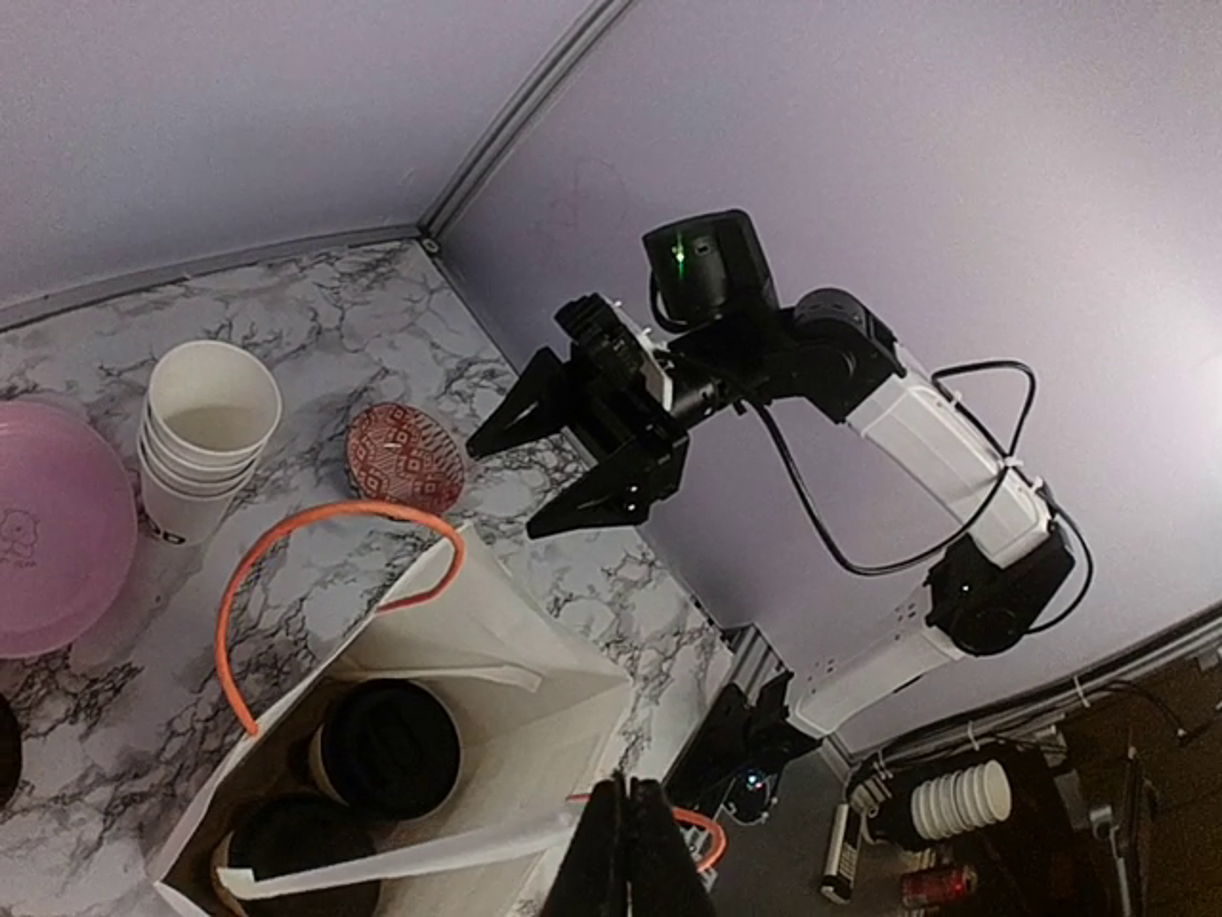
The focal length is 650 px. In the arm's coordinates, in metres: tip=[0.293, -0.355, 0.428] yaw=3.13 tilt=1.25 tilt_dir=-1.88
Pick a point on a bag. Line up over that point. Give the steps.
Bag: pixel (552, 688)
Going straight down, the gripper lands at: (264, 851)
Gap right in the picture ≈ 0.118 m
Gap up in the picture ≈ 0.108 m
Picture right, in the arm's axes = (cos(yaw), sin(yaw)) = (cos(3.13), sin(3.13)) = (-1.000, 0.012)
Picture up, in the arm's axes = (-sin(yaw), cos(yaw)) = (-0.012, -1.000)
Move = gap right × picture right + gap up × picture up = 0.118 × (-1.000, 0.012) + 0.108 × (-0.012, -1.000) = (-0.119, -0.107) m
Target = tip + move = (0.293, -0.355) + (-0.119, -0.107) = (0.174, -0.462) m
Distance to move = √((-0.119)² + (-0.107)²) = 0.160 m
Lined up before moving (within 0.02 m)? 0.160 ≥ 0.02, so no
